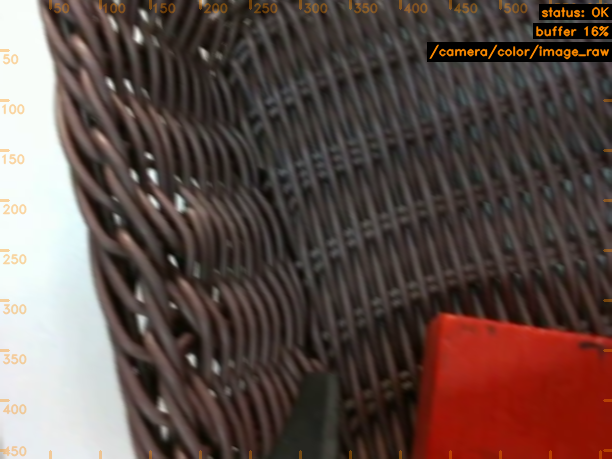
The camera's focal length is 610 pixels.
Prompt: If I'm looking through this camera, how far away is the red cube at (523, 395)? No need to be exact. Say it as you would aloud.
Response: twelve centimetres

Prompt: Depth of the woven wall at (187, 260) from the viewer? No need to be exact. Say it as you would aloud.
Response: fourteen centimetres

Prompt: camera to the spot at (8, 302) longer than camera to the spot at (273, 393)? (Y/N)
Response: Y

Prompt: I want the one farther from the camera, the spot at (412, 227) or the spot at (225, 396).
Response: the spot at (412, 227)

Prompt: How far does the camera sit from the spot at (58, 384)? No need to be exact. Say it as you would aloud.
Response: nineteen centimetres

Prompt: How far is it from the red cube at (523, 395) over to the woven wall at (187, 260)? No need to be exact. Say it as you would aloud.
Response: eight centimetres

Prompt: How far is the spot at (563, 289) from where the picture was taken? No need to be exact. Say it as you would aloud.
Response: seventeen centimetres

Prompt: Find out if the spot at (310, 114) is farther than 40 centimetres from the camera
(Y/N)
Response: N

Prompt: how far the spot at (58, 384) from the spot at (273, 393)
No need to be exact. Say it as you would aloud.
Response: seven centimetres

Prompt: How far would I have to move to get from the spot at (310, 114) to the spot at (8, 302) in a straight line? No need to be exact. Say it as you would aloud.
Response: eleven centimetres

